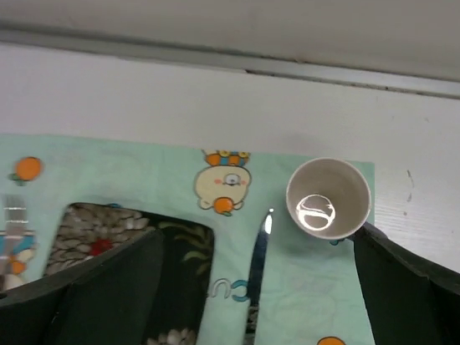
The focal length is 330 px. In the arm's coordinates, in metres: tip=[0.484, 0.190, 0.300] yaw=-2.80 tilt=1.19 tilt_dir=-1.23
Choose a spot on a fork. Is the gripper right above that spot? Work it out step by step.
Fork: pixel (13, 202)
Where the gripper would land: (269, 275)
Error right in the image ≈ -0.329 m
Error up in the image ≈ 0.093 m
Image right, in the arm's axes = (cos(yaw), sin(yaw)) = (cos(-2.80), sin(-2.80)) = (-0.942, -0.335)
Image up, in the arm's axes = (-sin(yaw), cos(yaw)) = (0.335, -0.942)
Move = error right × image right + error up × image up = -0.329 × (-0.942, -0.335) + 0.093 × (0.335, -0.942) = (0.341, 0.023) m
New position = tip + move = (0.484, 0.190) + (0.341, 0.023) = (0.825, 0.213) m
Distance to move = √(0.341² + 0.023²) = 0.342 m
Lined up (within 0.02 m)? 0.342 ≥ 0.02, so no
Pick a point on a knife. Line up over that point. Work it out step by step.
Knife: pixel (261, 244)
Where the gripper would land: (269, 275)
Error right in the image ≈ -0.009 m
Error up in the image ≈ 0.037 m
Image right, in the arm's axes = (cos(yaw), sin(yaw)) = (cos(-2.80), sin(-2.80)) = (-0.942, -0.335)
Image up, in the arm's axes = (-sin(yaw), cos(yaw)) = (0.335, -0.942)
Move = error right × image right + error up × image up = -0.009 × (-0.942, -0.335) + 0.037 × (0.335, -0.942) = (0.021, -0.032) m
New position = tip + move = (0.484, 0.190) + (0.021, -0.032) = (0.505, 0.158) m
Distance to move = √(0.021² + (-0.032)²) = 0.038 m
Lined up before moving (within 0.02 m)? 0.038 ≥ 0.02, so no
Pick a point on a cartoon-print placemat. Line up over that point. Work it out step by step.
Cartoon-print placemat: pixel (313, 343)
Where the gripper would land: (269, 275)
Error right in the image ≈ 0.050 m
Error up in the image ≈ -0.078 m
Image right, in the arm's axes = (cos(yaw), sin(yaw)) = (cos(-2.80), sin(-2.80)) = (-0.942, -0.335)
Image up, in the arm's axes = (-sin(yaw), cos(yaw)) = (0.335, -0.942)
Move = error right × image right + error up × image up = 0.050 × (-0.942, -0.335) + (-0.078) × (0.335, -0.942) = (-0.073, 0.057) m
New position = tip + move = (0.484, 0.190) + (-0.073, 0.057) = (0.411, 0.247) m
Distance to move = √((-0.073)² + 0.057²) = 0.093 m
Lined up before moving (within 0.02 m)? 0.093 ≥ 0.02, so no
